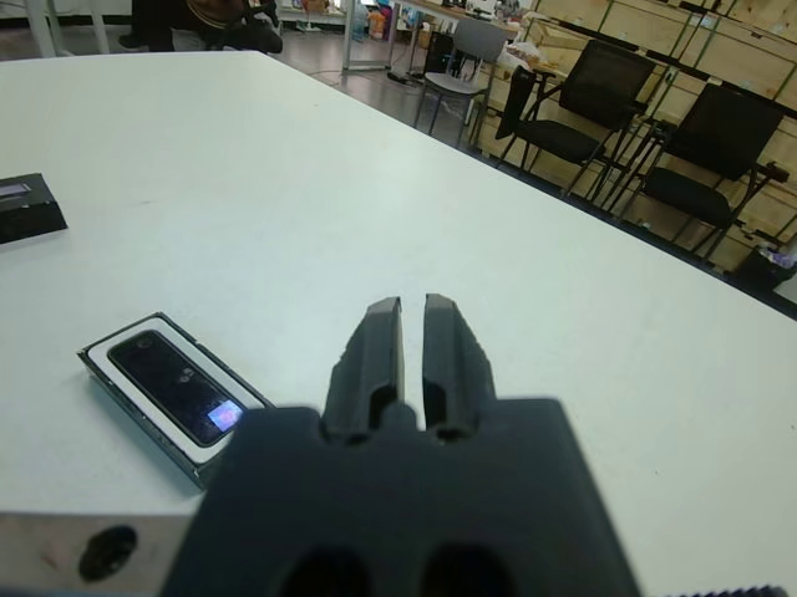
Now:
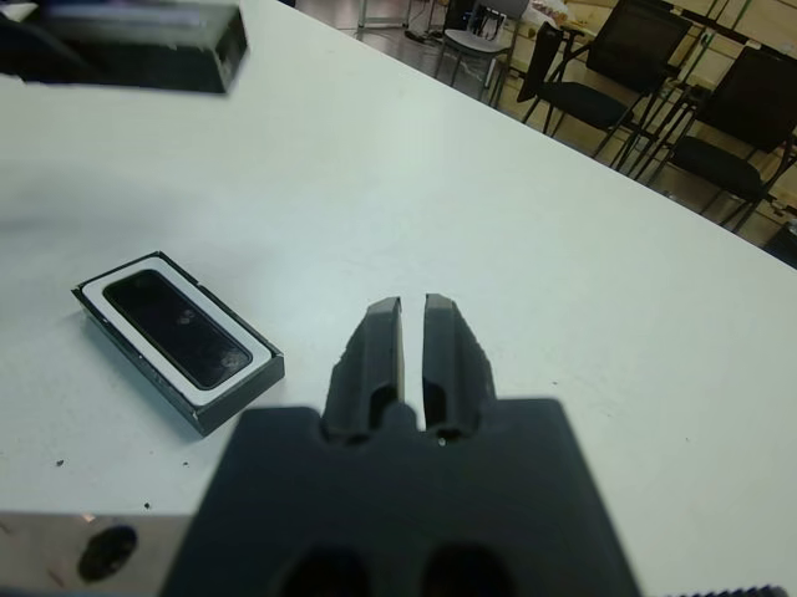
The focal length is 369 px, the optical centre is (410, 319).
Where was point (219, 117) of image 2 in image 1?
[213, 173]
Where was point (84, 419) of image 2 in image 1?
[89, 478]
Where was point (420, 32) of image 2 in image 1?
[402, 74]
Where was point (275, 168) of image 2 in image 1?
[267, 222]
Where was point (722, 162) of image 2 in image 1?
[691, 191]
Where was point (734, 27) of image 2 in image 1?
[695, 66]
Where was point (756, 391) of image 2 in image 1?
[722, 422]
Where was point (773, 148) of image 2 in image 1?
[740, 176]
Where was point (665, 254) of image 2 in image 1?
[633, 291]
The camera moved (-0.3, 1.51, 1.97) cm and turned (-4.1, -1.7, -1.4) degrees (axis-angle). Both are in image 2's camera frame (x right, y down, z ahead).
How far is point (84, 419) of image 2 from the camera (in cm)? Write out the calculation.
Same point in image 1: (89, 478)
Lens distortion: small
Corrected for the turn = (89, 478) rotated by (4.1, 1.7, 1.4) degrees = (113, 437)
Disparity in x = 113 - 84 = 29 px
Pixels from centre = 113 - 410 = -297 px
Depth = (focal length * move right - pixels from centre * move ahead) / disparity = (369 * (-0.3) - (-297) * 1.97) / 29 = (-110.7 - (-585.09)) / 29 = 474.39 / 29 = 16.4 cm
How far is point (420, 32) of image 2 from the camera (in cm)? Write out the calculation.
Same point in image 1: (402, 74)
Lens distortion: small
Corrected for the turn = (402, 74) rotated by (4.1, 1.7, 1.4) degrees = (419, 34)
Disparity in y = 34 - 32 = 2 px, too small to triangulate
Estimated depth ≈ 387.6 cm
